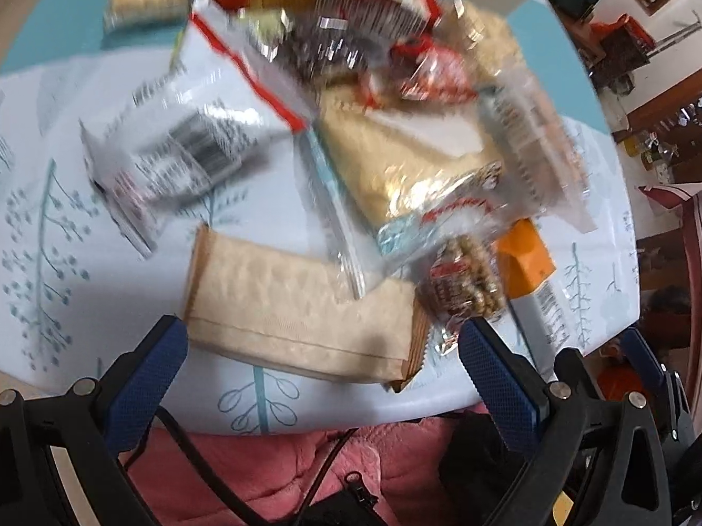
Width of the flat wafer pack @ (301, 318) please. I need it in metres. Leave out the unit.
0.058

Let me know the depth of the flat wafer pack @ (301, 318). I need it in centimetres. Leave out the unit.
14.8

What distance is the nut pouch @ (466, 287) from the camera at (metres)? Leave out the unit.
0.154

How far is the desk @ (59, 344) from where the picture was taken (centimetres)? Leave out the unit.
13.2

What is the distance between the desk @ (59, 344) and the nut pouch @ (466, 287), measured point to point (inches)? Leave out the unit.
9.0

